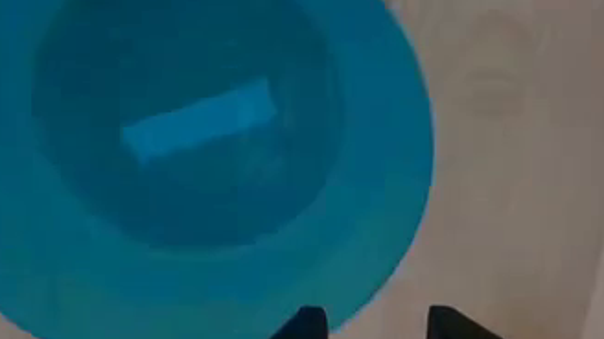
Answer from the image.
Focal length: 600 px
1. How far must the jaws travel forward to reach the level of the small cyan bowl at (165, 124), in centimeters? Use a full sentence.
The forward distance from the fingertips along the gripper's pointing direction to the small cyan bowl at (165, 124) is 7.8 cm.
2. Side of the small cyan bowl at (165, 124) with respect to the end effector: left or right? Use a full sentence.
With the gripper as reference, the small cyan bowl at (165, 124) sits to the left.
